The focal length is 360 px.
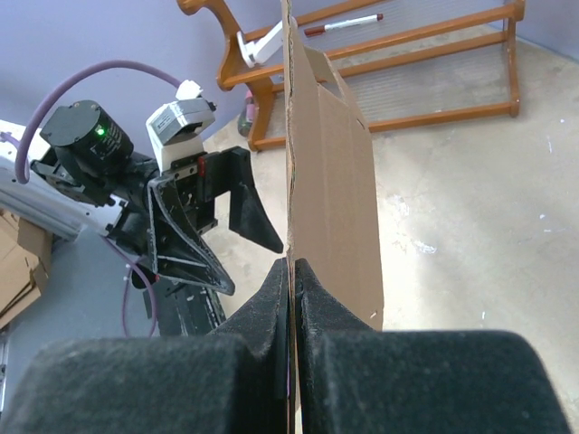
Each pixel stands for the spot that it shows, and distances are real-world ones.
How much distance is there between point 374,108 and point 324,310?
0.667 m

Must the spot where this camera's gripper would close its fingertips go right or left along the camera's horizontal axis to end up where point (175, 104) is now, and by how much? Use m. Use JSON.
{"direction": "left", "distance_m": 0.101}

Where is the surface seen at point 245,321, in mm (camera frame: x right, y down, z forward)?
(-11, 22, 80)

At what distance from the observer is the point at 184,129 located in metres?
0.311

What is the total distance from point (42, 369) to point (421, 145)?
63.7cm

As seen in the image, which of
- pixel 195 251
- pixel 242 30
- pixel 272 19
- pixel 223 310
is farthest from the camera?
pixel 272 19

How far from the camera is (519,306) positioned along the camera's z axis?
430 millimetres

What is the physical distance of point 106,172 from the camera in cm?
35.4

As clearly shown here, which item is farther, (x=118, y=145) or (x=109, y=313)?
(x=109, y=313)

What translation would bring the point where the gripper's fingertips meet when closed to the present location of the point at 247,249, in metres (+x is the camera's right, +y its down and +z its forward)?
(-0.087, 0.034, 0.507)

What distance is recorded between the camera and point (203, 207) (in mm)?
400

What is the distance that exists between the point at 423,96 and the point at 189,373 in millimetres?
711

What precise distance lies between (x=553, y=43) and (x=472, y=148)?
0.237 meters

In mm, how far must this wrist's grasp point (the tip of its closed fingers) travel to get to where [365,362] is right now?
117

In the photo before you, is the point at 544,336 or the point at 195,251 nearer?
the point at 195,251

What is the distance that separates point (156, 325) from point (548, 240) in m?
0.638

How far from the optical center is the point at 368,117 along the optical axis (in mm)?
683

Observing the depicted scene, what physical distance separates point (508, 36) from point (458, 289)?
1.390 feet

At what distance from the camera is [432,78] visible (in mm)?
663

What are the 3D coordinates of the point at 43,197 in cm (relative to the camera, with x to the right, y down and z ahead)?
(-38.9, -3.8, 54.3)

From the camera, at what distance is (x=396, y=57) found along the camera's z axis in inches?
26.32

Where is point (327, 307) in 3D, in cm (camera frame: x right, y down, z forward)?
(0.8, 2.1, 8.8)

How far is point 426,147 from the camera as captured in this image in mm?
597

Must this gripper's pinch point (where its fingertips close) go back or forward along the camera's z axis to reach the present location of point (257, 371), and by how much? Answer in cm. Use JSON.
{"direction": "back", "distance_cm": 10.0}

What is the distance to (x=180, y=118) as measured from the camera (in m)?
0.302

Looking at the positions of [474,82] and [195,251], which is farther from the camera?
[474,82]

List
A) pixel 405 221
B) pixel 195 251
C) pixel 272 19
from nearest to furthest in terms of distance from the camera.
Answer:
pixel 195 251 < pixel 405 221 < pixel 272 19
